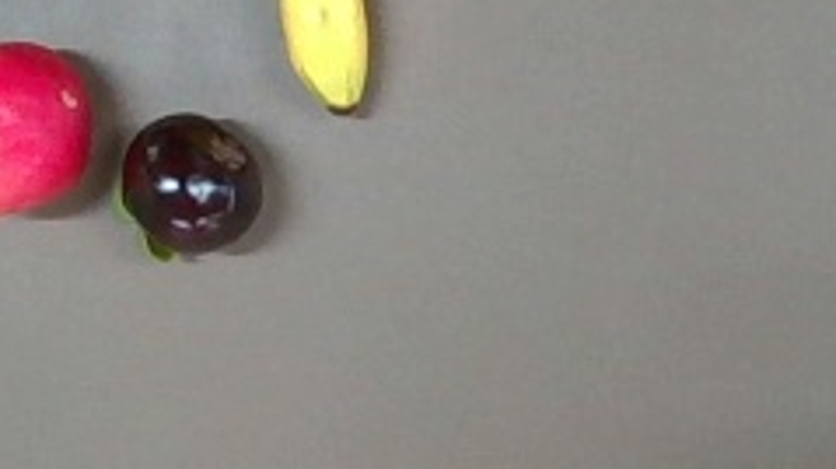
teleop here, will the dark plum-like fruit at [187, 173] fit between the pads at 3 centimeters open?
no

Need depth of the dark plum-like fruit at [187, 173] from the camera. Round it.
22 inches

